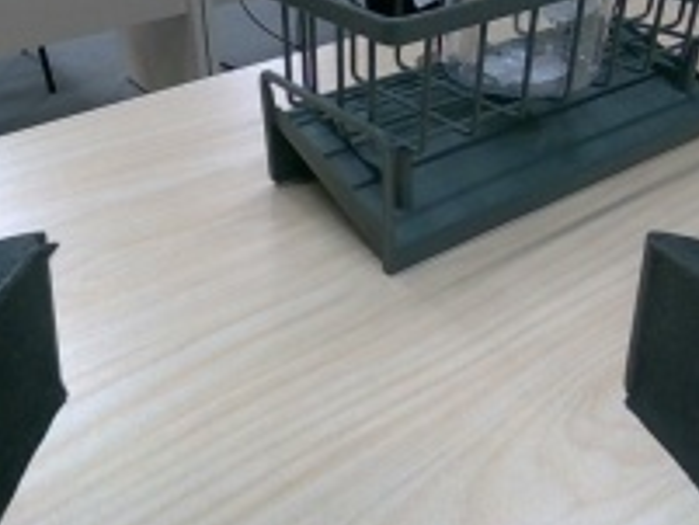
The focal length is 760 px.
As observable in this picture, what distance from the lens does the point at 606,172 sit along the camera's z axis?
0.372 meters

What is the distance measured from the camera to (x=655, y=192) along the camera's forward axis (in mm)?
371

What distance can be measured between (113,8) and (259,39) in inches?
28.67

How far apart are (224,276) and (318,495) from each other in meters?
0.116

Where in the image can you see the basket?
[516,78]

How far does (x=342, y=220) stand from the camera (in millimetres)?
350

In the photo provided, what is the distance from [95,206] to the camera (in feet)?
1.184

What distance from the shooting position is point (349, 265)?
0.321 m

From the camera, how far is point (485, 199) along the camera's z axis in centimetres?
33.3

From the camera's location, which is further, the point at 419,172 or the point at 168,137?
the point at 168,137

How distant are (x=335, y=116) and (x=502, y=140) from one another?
86 millimetres

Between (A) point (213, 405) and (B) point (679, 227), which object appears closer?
(A) point (213, 405)

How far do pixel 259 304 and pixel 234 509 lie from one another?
0.096 metres

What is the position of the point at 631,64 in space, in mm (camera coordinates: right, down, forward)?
(152, -109, 420)

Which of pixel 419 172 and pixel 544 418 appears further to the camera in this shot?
pixel 419 172

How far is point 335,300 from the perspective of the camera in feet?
0.992

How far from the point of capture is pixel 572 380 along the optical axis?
26.9 centimetres

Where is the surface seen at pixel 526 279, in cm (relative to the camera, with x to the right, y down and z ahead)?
(7.1, 0.7, 31.4)
